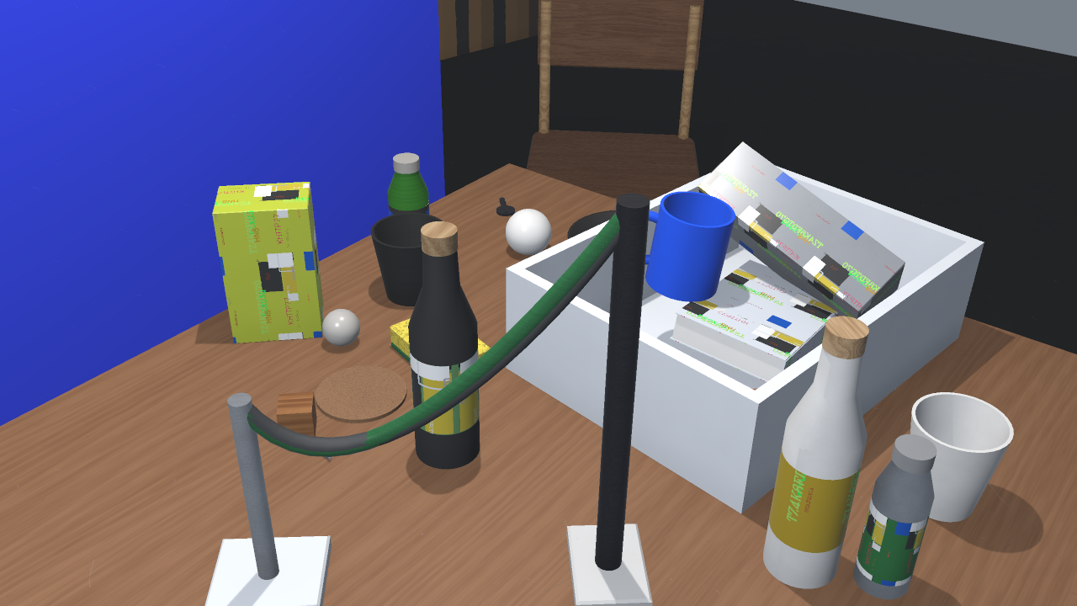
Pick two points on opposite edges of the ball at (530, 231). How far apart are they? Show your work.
Actual size ≈ 5.4 cm
Edges: (506, 231), (550, 231)
Apparent size = 550 - 506 = 44 px
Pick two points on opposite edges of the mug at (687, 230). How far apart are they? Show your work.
Actual size ≈ 11.2 cm
Edges: (671, 298), (697, 193)
Apparent size = sqrt((697 - 671)^2 + (298 - 193)^2) = 108 px
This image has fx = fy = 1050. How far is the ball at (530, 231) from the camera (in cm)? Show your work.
Depth = focal length * actual size / apparent size = 1050 * 5.4 / 44 = 128.9 cm
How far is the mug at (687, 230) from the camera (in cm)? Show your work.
Depth = focal length * actual size / apparent size = 1050 * 11.2 / 108 = 108.9 cm
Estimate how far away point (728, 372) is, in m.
1.09
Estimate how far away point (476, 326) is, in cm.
90.5
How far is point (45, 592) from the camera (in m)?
0.82
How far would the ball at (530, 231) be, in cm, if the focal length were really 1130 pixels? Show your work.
Depth = focal length * actual size / apparent size = 1130 * 5.4 / 44 = 138.7 cm
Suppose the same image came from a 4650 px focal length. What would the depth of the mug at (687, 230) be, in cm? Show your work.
Depth = focal length * actual size / apparent size = 4650 * 11.2 / 108 = 482.2 cm
